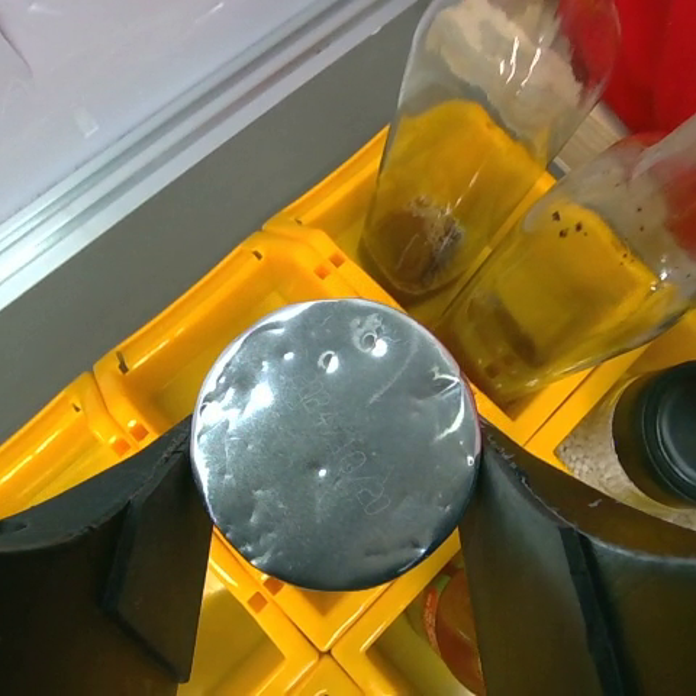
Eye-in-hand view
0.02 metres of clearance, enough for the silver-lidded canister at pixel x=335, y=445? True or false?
false
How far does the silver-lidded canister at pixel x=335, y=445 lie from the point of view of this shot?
about 11.0 centimetres
